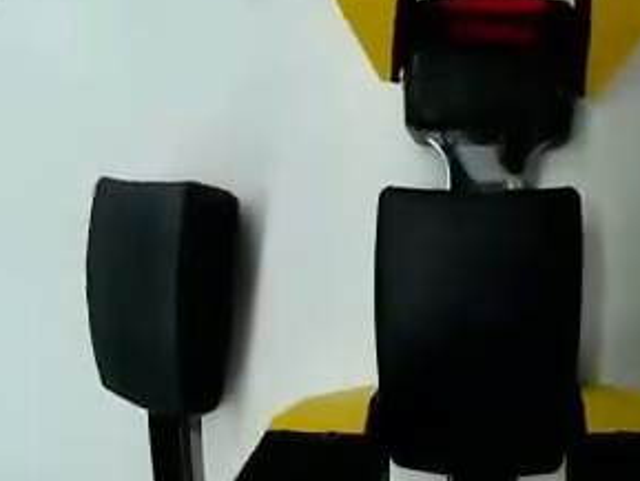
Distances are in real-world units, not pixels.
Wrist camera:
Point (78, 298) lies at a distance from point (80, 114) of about 8.4 cm.
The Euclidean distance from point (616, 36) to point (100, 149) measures 20.2 cm.
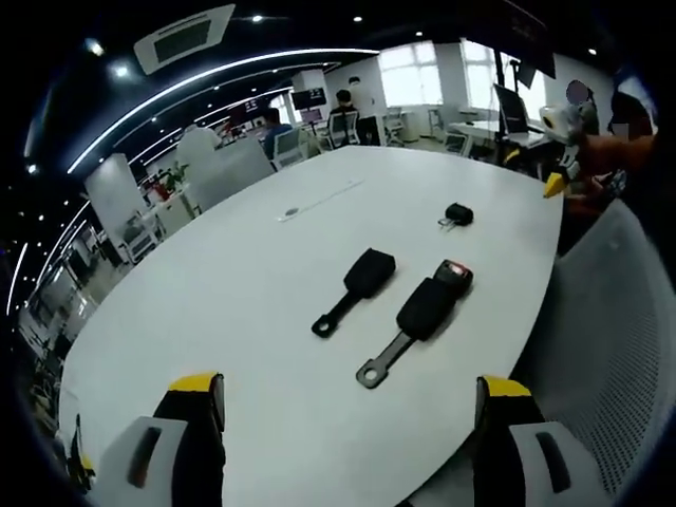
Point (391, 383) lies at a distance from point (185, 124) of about 620.9 cm.
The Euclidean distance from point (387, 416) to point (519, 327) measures 20.3 cm.
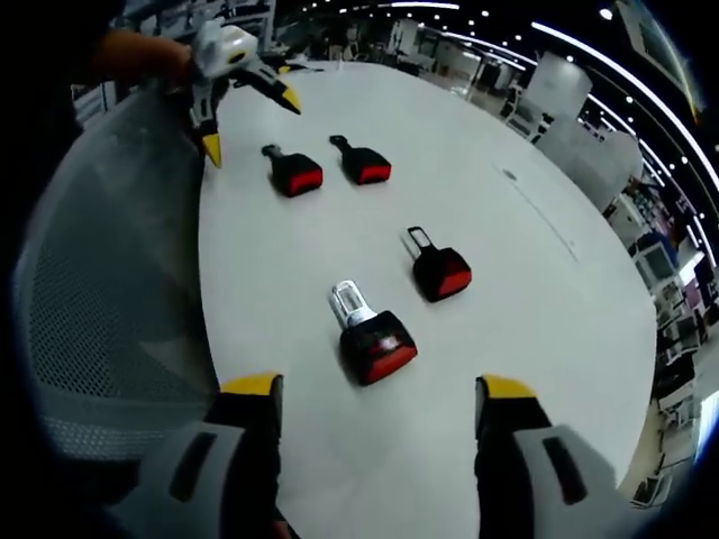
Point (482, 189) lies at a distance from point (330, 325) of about 35.3 cm.
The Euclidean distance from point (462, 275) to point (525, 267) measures 14.4 cm.
